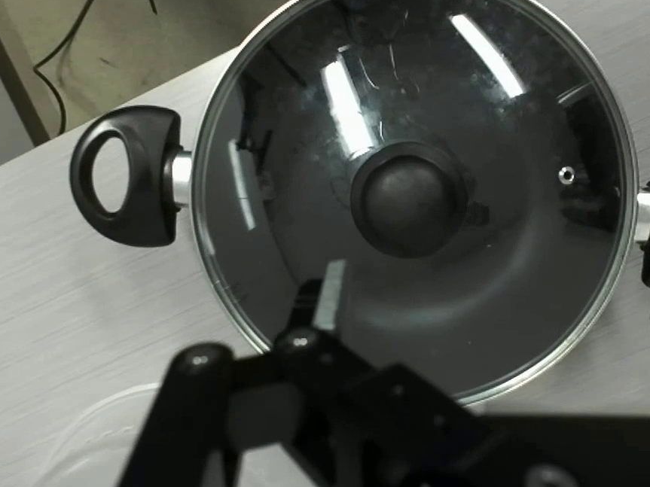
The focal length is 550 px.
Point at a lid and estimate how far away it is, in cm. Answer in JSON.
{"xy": [413, 152], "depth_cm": 26.8}
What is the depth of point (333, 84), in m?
0.32
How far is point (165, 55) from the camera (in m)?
1.38
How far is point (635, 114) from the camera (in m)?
0.41
